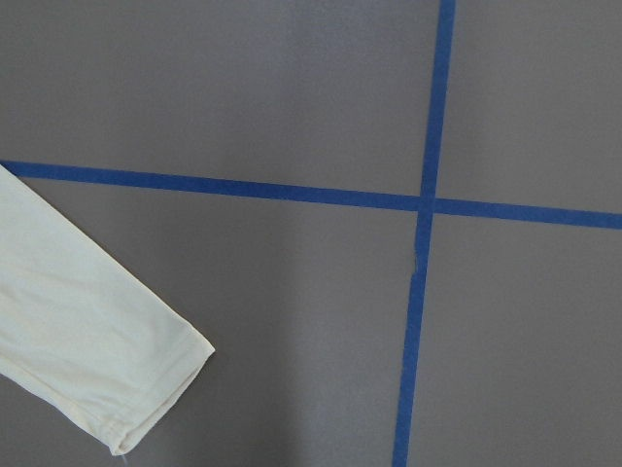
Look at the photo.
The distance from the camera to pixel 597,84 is 28.4 cm.
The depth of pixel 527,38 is 28.4 cm.
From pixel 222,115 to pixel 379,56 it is 10.8 cm.
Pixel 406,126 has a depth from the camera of 29.0 cm.
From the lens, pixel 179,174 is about 29.7 cm away.
